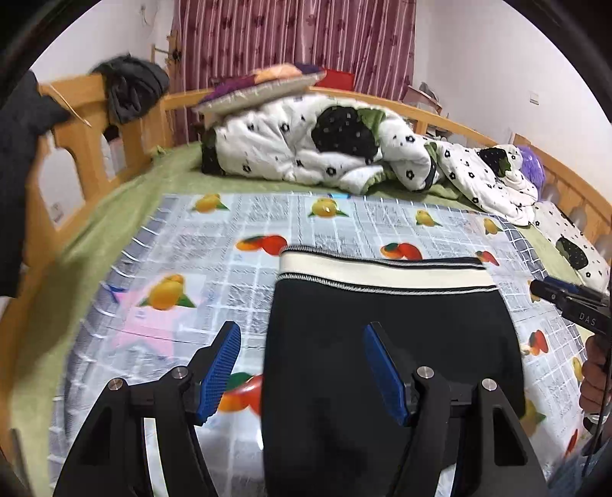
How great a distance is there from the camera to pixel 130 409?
53 millimetres

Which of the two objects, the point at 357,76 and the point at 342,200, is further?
the point at 357,76

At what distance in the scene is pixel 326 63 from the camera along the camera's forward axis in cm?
154.7

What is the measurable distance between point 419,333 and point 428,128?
225.2 cm

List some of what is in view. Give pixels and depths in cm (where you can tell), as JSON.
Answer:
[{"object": "wooden bed rail", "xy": [88, 142]}, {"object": "fruit-print cloth", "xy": [214, 275], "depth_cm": 32.0}]

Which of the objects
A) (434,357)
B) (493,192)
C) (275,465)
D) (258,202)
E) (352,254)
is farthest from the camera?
(493,192)

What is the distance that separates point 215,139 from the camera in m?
0.539

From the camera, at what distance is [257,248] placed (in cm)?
36.9

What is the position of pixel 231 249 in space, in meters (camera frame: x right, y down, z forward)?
(-0.113, -0.027, 0.364)

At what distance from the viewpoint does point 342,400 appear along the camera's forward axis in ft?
0.593

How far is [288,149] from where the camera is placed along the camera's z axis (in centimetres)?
54.2

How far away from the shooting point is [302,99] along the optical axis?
1.637 ft

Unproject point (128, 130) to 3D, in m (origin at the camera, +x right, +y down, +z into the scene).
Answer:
(-0.573, -0.446, 0.518)

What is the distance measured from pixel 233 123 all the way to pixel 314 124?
21.5cm

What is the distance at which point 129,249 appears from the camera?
33.5 cm

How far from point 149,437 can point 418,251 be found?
1.608 ft

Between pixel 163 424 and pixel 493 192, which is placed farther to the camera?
pixel 493 192

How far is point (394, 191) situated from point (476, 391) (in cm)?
60.1
